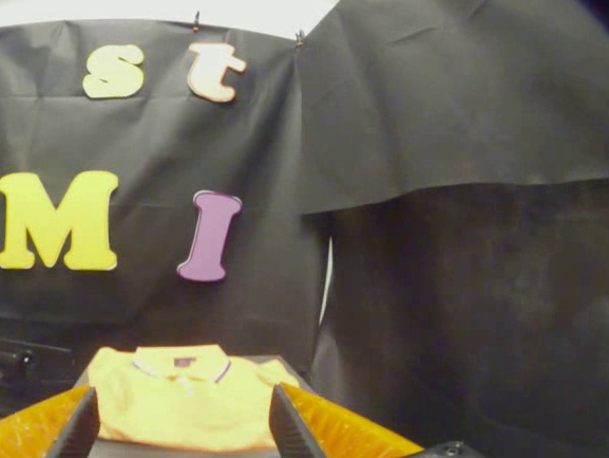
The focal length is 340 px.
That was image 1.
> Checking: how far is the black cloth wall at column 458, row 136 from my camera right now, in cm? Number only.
50.1
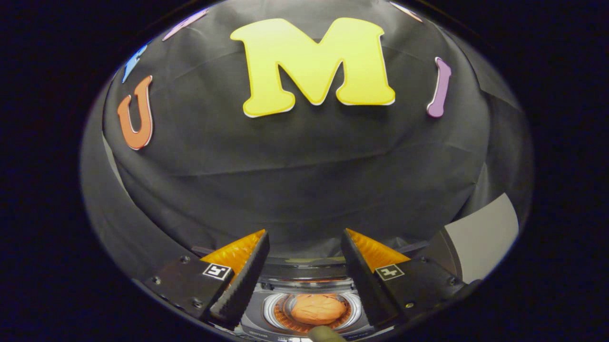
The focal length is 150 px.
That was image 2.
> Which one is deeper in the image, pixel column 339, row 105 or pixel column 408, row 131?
pixel column 408, row 131
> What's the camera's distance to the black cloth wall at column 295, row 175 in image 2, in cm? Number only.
43.6
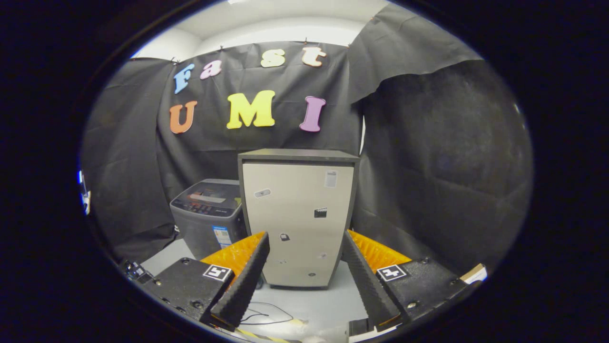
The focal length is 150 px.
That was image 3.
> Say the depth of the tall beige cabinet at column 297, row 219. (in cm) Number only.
51.1
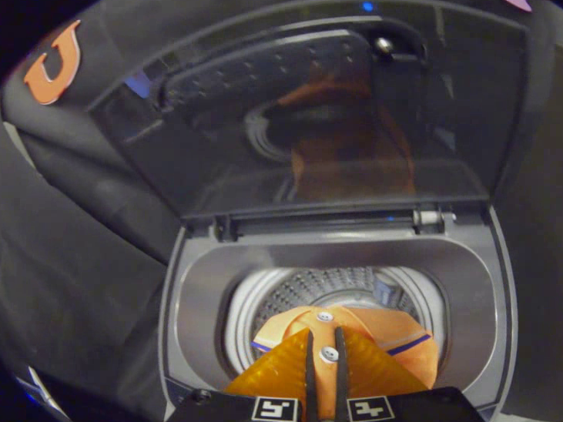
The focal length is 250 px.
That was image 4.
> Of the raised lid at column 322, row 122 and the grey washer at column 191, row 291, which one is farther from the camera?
grey washer
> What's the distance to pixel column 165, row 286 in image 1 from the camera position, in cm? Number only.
88.1
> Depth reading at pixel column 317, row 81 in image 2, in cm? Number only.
27.1
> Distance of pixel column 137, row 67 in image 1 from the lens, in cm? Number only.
85.6
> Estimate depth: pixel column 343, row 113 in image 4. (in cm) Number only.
15.1
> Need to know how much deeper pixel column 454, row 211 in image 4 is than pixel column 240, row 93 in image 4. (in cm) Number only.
3.6
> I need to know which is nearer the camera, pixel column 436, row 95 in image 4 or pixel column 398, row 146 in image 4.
pixel column 436, row 95 in image 4
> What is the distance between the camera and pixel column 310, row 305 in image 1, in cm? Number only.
96.3
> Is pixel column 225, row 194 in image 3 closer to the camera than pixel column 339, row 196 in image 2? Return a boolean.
false
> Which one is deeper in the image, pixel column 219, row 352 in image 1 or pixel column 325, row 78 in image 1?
pixel column 325, row 78 in image 1
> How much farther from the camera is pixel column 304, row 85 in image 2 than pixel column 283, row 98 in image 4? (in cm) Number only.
12.7
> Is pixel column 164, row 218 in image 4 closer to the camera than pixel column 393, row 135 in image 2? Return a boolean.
false
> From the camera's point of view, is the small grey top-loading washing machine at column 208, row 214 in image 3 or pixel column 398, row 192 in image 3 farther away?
pixel column 398, row 192 in image 3
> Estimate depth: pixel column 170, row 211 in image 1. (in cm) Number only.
88.5
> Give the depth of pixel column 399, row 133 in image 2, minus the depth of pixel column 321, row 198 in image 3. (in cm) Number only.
-12.1
